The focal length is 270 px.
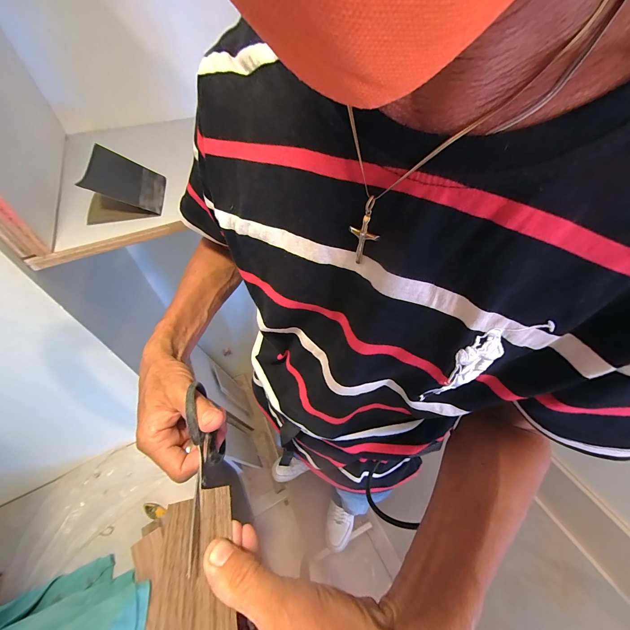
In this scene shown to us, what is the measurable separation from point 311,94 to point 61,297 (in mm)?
529

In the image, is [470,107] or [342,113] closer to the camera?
[470,107]

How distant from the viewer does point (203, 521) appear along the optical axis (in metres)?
0.183

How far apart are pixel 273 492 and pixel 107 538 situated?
957 mm

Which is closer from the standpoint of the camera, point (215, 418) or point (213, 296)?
point (215, 418)

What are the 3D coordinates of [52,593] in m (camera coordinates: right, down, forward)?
(-0.587, 0.625, 0.605)

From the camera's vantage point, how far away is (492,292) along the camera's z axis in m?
0.146

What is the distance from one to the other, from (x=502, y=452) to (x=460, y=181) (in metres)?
0.237

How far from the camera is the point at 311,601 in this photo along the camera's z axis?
0.462 feet

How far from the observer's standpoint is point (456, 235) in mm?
141

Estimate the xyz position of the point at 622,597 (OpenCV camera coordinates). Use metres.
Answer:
(0.735, 0.674, 0.645)

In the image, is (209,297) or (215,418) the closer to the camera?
(215,418)

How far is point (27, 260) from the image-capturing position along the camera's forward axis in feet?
1.279

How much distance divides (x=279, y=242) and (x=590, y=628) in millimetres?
1222

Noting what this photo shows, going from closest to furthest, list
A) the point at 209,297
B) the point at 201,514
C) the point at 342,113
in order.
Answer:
1. the point at 342,113
2. the point at 201,514
3. the point at 209,297

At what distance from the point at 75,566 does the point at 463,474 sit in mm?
923

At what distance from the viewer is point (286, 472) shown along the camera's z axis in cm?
115.2

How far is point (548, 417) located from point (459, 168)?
0.642 ft

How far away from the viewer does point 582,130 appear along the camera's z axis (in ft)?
0.349

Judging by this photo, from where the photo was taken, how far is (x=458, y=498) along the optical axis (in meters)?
0.218

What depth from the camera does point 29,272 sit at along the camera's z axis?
400mm

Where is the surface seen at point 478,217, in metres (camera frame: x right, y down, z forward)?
(0.080, -0.047, 0.131)

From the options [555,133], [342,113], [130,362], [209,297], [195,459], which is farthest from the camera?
[130,362]
